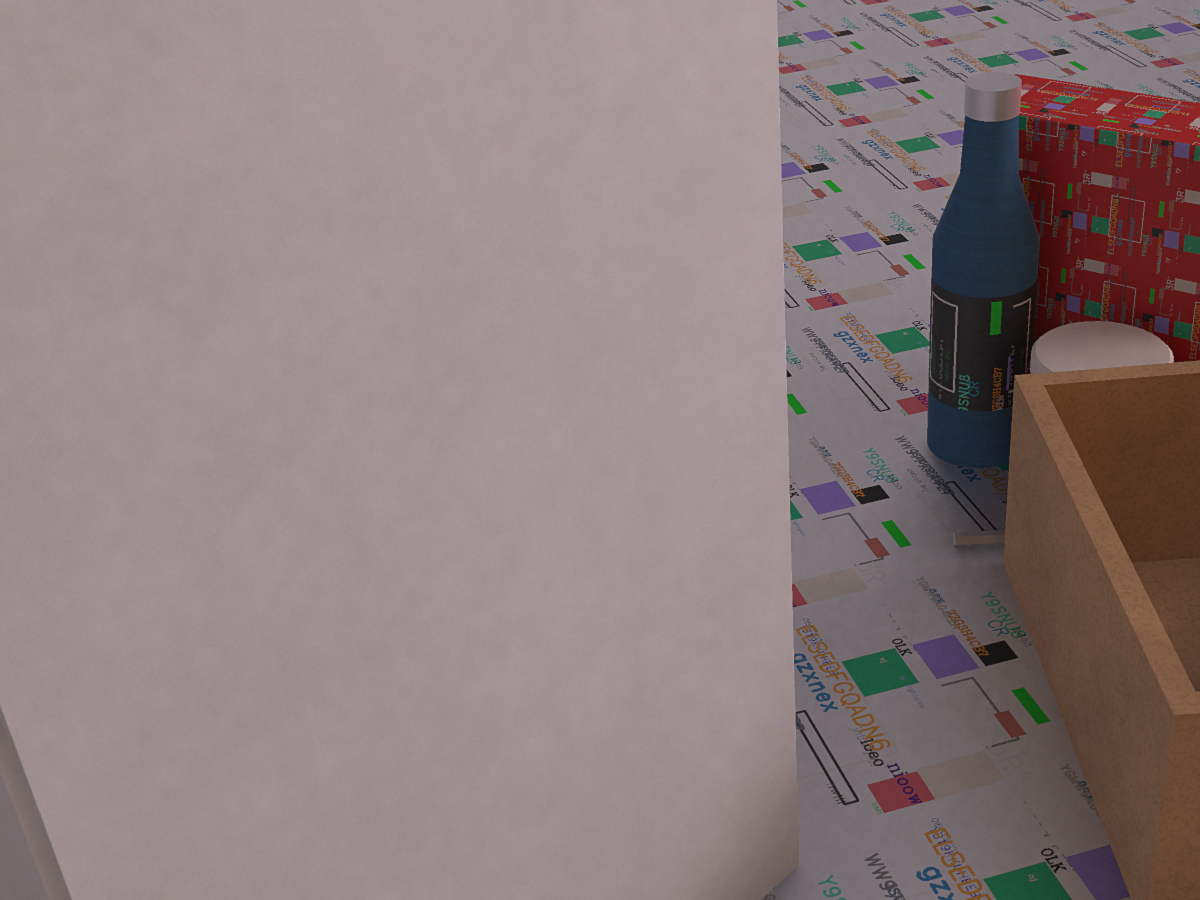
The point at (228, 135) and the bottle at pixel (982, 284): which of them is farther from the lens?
the bottle at pixel (982, 284)

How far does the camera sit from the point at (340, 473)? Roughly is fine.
~45 cm

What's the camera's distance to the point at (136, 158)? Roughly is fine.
~37 cm

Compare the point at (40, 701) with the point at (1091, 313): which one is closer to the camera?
the point at (40, 701)

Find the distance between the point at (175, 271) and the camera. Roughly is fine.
~39 cm

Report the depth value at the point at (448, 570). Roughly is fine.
~49 cm

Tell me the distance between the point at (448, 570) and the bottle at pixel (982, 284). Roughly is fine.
~51 cm

